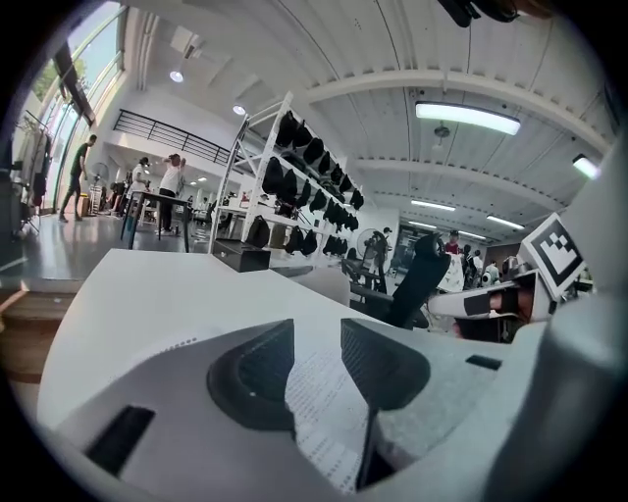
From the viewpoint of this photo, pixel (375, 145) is 2.36 m away.
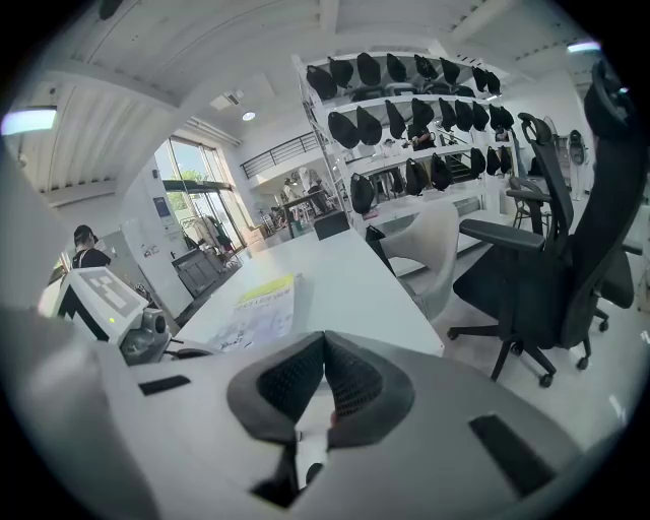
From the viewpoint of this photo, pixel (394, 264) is 1.23 m away.
